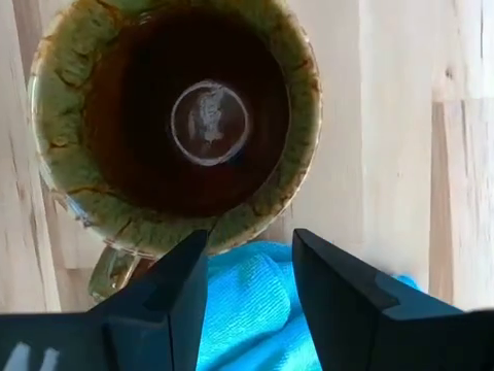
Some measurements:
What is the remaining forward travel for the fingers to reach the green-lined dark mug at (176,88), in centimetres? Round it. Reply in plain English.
The forward distance from the fingertips along the approach axis to the green-lined dark mug at (176,88) is 12 cm.
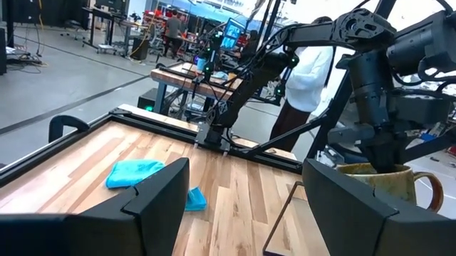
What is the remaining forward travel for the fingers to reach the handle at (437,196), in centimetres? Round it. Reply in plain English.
The forward distance from the fingertips along the approach axis to the handle at (437,196) is 19 cm.
